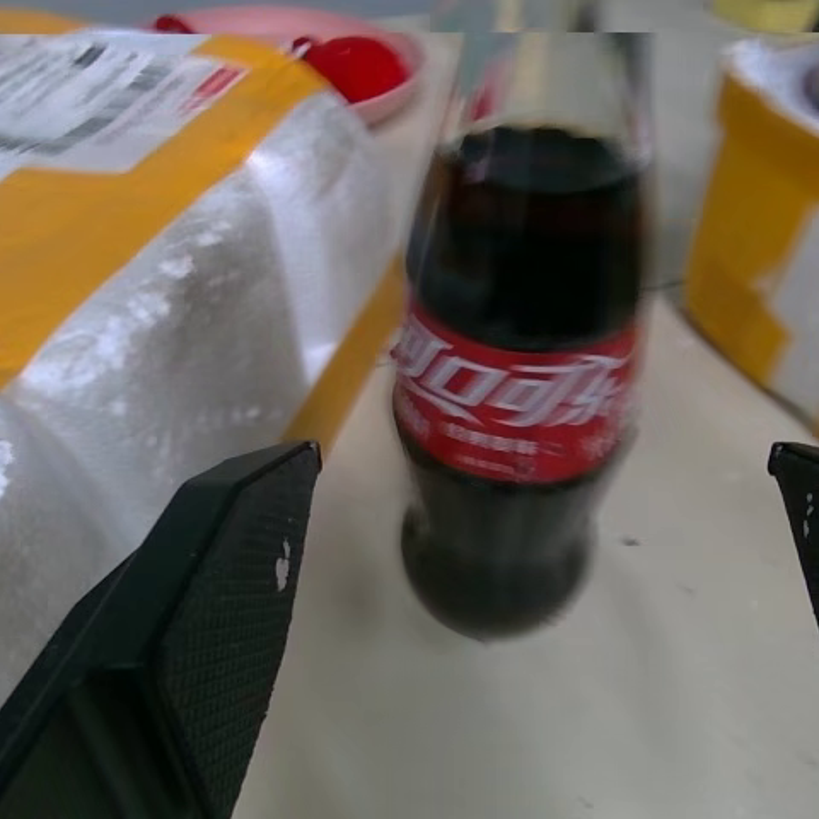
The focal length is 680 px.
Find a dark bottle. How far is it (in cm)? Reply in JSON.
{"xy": [516, 350], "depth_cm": 13.1}
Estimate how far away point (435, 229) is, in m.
0.131
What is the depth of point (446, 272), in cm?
13.1
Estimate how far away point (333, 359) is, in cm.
23.1
